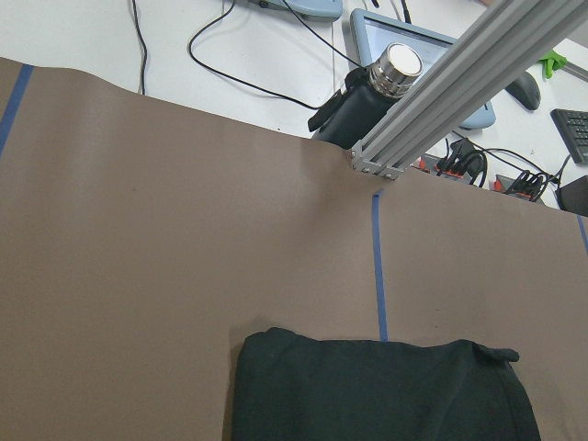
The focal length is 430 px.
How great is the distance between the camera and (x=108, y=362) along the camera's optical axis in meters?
0.351

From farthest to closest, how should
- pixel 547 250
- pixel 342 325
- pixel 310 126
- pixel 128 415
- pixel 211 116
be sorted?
1. pixel 547 250
2. pixel 310 126
3. pixel 211 116
4. pixel 342 325
5. pixel 128 415

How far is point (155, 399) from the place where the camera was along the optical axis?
354 mm

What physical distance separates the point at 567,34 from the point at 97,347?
1.513 ft

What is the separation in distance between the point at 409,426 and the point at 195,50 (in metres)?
0.585

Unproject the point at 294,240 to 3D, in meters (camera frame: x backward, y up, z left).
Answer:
(-0.467, -0.019, 0.000)

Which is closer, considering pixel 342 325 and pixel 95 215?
pixel 95 215

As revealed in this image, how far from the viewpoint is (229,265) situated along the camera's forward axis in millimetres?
426

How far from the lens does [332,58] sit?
777 mm

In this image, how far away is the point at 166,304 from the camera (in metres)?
0.387

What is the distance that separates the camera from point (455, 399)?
0.457 metres

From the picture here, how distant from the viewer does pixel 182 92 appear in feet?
2.019

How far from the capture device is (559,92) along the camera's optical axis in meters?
1.058

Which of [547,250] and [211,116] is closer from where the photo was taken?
[211,116]

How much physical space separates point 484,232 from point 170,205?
16.70 inches

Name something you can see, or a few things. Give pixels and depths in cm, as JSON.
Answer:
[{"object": "bottle", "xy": [390, 78], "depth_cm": 47.3}, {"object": "aluminium post", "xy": [459, 83], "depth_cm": 40.3}]

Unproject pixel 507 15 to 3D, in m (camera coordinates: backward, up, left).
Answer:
(-0.341, 0.167, -0.171)

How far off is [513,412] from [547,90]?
33.99 inches
